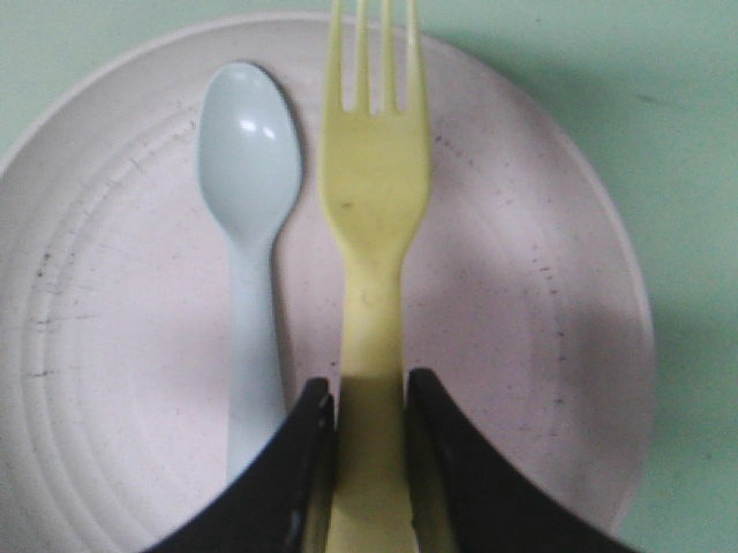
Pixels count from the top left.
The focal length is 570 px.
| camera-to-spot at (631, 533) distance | 17.9 cm. |
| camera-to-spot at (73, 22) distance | 19.2 cm. |
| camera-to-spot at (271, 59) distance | 18.0 cm. |
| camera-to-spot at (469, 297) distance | 18.4 cm. |
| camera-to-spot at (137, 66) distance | 17.6 cm. |
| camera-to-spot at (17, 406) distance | 18.3 cm. |
